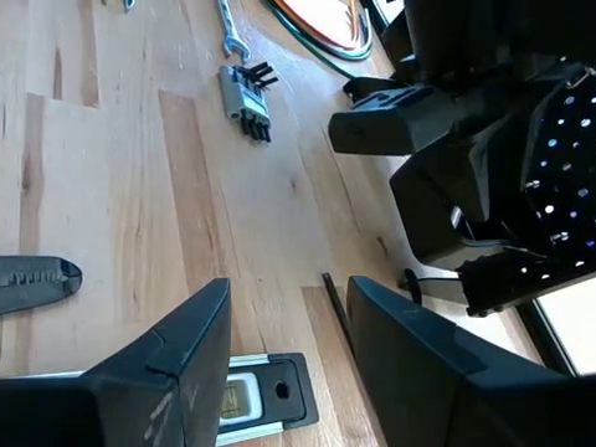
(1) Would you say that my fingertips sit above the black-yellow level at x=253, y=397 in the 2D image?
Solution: yes
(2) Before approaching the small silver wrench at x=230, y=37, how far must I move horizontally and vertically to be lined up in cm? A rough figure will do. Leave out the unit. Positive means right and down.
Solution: [-3, -9]
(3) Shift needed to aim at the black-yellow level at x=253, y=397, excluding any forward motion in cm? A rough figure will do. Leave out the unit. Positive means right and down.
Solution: [-1, 10]
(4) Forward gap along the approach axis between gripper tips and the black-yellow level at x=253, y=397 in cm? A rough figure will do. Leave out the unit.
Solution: 7
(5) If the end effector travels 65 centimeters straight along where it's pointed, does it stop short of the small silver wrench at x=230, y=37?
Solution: no
